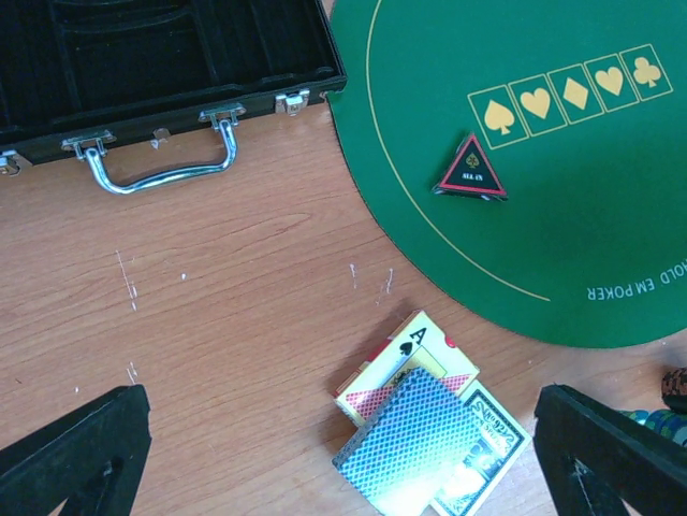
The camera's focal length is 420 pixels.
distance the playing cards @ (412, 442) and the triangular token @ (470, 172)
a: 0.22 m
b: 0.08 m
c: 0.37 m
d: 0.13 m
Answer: a: 0.22 m
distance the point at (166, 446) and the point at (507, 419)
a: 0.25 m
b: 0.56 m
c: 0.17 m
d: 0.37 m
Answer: a: 0.25 m
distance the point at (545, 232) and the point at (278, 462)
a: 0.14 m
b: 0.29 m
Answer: b: 0.29 m
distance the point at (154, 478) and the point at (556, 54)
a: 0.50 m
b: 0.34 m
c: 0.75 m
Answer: a: 0.50 m
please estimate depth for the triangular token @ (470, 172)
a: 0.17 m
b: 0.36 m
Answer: b: 0.36 m
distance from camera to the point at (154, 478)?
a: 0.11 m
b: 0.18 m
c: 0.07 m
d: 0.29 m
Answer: d: 0.29 m
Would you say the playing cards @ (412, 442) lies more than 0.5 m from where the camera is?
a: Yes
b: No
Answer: b: No
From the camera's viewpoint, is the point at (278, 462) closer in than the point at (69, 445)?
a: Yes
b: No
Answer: b: No
